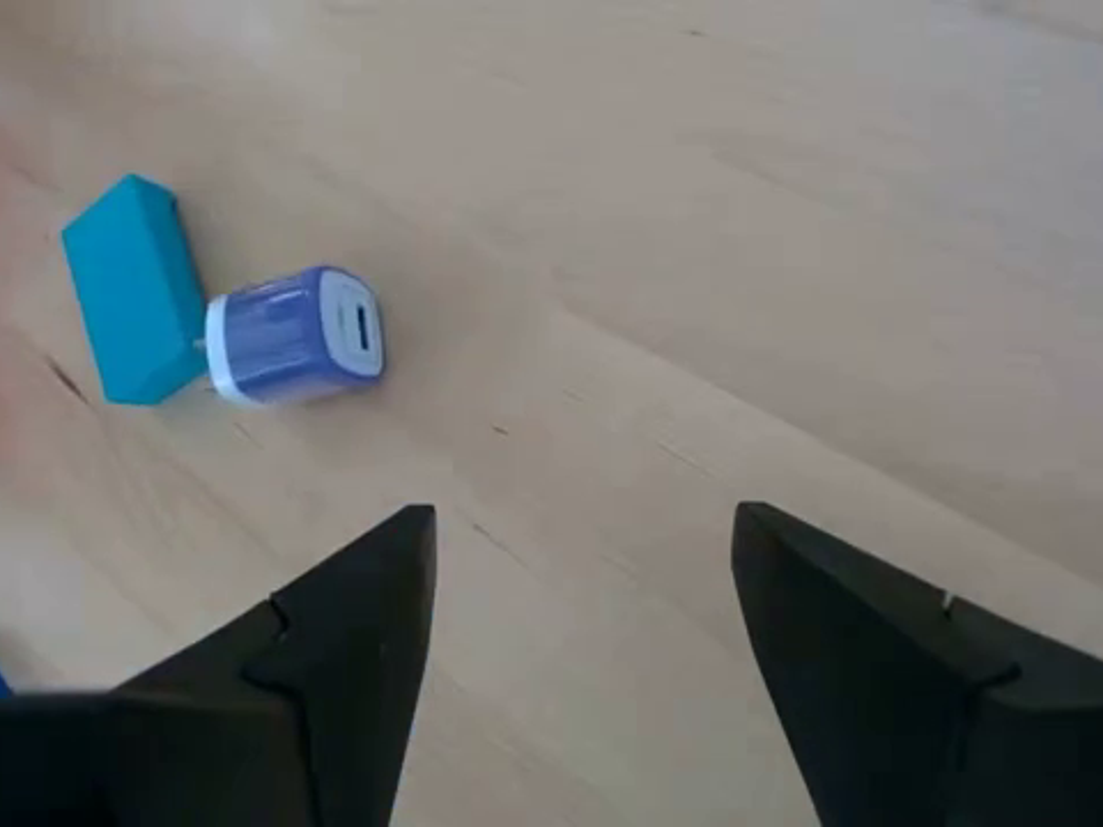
The estimated length of the lavender charger seen at (299,338) is 4.4 cm.
Of the teal block seen at (129,290) and the lavender charger seen at (299,338), the lower depth value goes to the lavender charger.
Side to side, the width of the lavender charger seen at (299,338) is about 3.0 cm.
